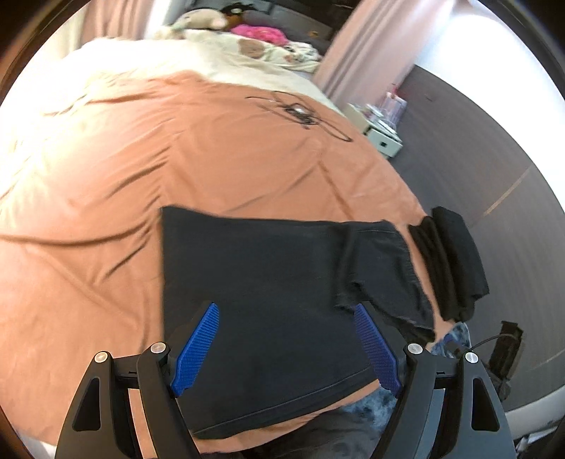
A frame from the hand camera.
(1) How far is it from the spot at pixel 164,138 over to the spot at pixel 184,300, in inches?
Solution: 13.9 in
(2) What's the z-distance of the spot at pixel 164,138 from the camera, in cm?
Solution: 37.2 cm
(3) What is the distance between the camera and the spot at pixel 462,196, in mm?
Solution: 1043 mm
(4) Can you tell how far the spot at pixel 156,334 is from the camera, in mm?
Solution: 203 mm
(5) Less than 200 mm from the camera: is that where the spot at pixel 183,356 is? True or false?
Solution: true
